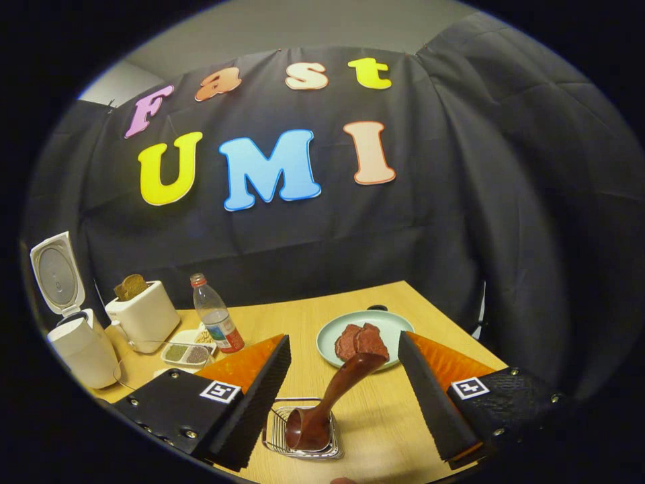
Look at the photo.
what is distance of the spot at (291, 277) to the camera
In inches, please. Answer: Looking through the camera, the spot at (291, 277) is about 29.9in away.
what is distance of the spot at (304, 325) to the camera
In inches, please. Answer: Looking through the camera, the spot at (304, 325) is about 19.9in away.
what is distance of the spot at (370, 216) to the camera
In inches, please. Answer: Looking through the camera, the spot at (370, 216) is about 29.7in away.
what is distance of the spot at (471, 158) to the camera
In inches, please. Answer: Looking through the camera, the spot at (471, 158) is about 22.0in away.
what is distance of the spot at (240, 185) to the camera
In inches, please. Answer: Looking through the camera, the spot at (240, 185) is about 27.6in away.
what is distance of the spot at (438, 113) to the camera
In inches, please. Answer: Looking through the camera, the spot at (438, 113) is about 25.6in away.
